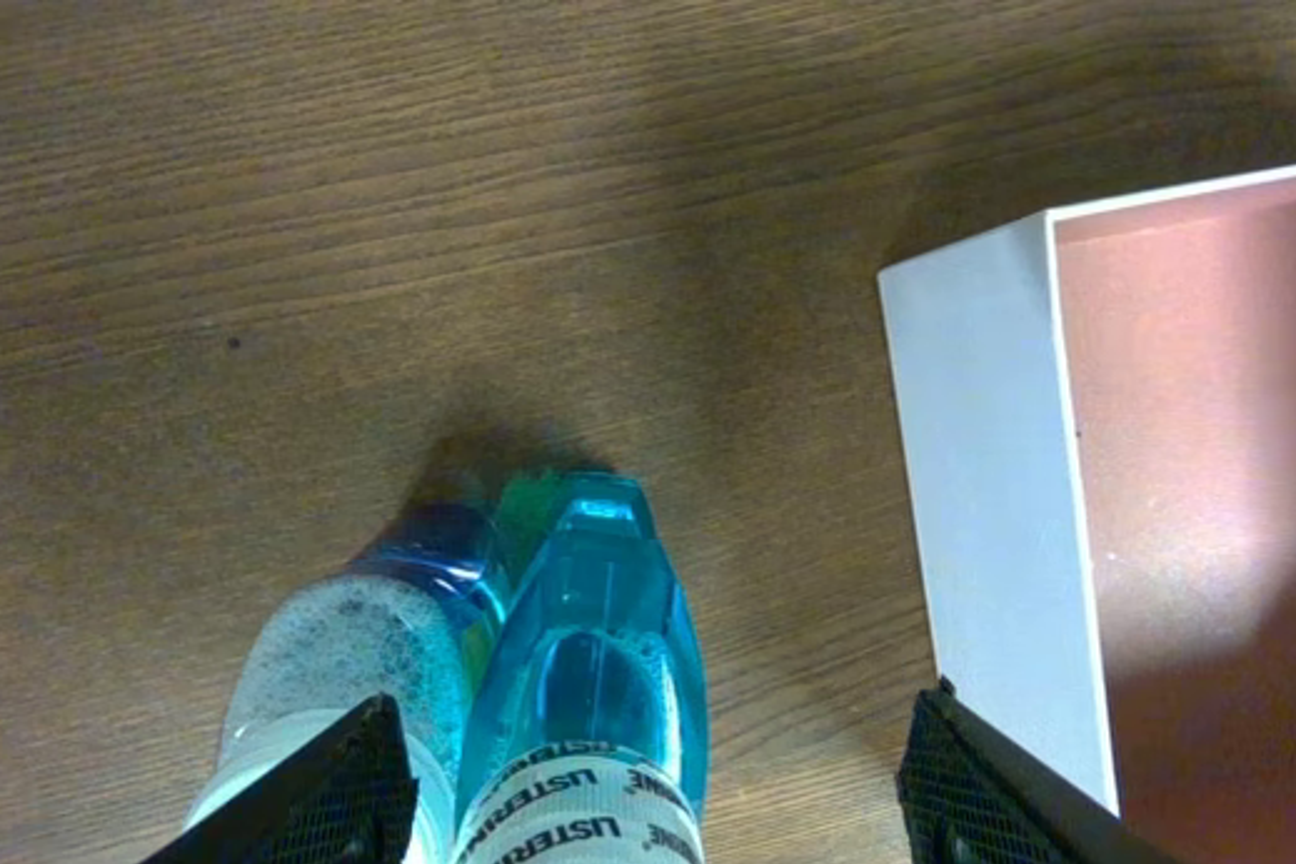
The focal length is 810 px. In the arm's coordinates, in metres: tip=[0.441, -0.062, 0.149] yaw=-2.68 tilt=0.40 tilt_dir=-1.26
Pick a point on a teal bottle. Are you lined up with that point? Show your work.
Teal bottle: at (588, 700)
Where the gripper would land: (648, 682)
Gap right in the image ≈ -0.008 m
Gap up in the image ≈ -0.001 m
Image right, in the arm's axes = (cos(yaw), sin(yaw)) = (cos(-2.68), sin(-2.68)) = (-0.895, -0.445)
Image up, in the arm's axes = (-sin(yaw), cos(yaw)) = (0.445, -0.895)
Move = gap right * image right + gap up * image up = -0.008 * (-0.895, -0.445) + (-0.001) * (0.445, -0.895) = (0.007, 0.004) m
Goal = tip + move = (0.441, -0.062) + (0.007, 0.004) = (0.448, -0.058) m
Distance to move = sqrt(0.007^2 + 0.004^2) = 0.008 m
Lined up (within 0.02 m)? 0.008 < 0.02, so yes
